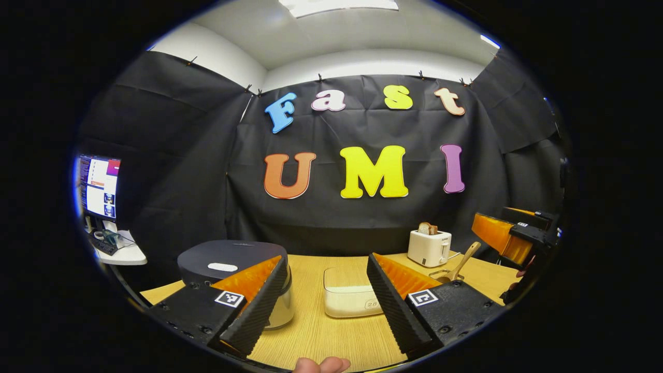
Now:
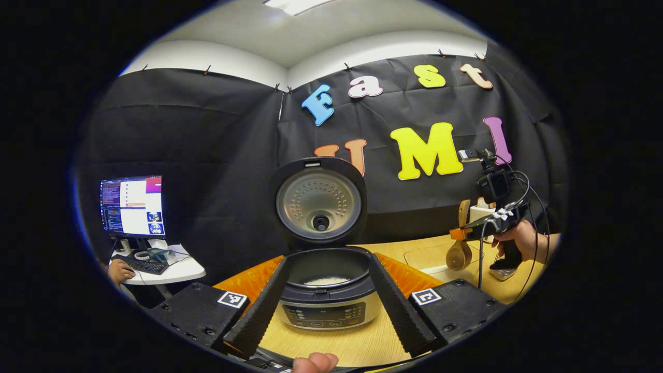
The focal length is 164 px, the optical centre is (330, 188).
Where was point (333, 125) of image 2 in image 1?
[288, 134]
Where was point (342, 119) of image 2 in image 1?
[298, 130]
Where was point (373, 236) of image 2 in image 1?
[308, 248]
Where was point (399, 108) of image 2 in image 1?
[355, 126]
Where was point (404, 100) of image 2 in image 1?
[363, 119]
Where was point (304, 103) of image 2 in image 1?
[268, 109]
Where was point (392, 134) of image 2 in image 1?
[342, 152]
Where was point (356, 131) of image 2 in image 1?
[308, 143]
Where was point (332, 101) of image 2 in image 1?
[294, 111]
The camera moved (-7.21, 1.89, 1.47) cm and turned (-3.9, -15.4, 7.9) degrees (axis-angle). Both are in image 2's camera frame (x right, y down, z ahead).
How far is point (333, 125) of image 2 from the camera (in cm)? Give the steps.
In image 1: (288, 134)
Lens distortion: too large to triangulate
Depth ≈ 90.1 cm
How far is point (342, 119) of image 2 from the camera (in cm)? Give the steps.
In image 1: (298, 130)
Lens distortion: too large to triangulate
Depth ≈ 87.2 cm
